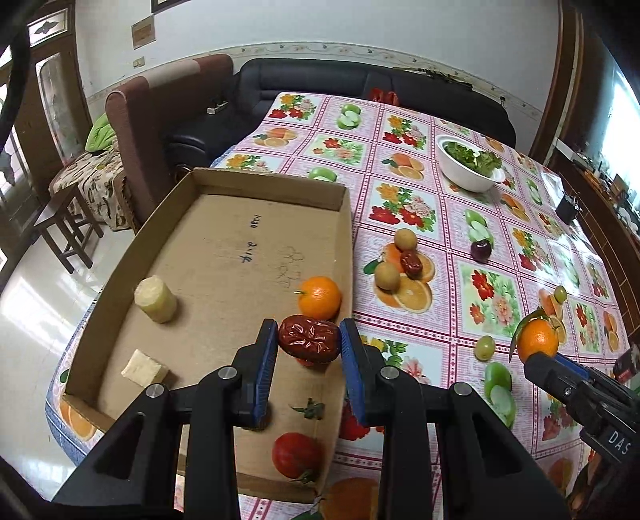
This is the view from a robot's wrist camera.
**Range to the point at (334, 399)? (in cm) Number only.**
14.5

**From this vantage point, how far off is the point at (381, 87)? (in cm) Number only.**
110.5

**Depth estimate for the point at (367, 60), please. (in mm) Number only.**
1168

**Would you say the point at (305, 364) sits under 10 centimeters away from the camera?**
Nope

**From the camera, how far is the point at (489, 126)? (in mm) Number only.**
1039

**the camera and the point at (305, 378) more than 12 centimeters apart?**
Yep

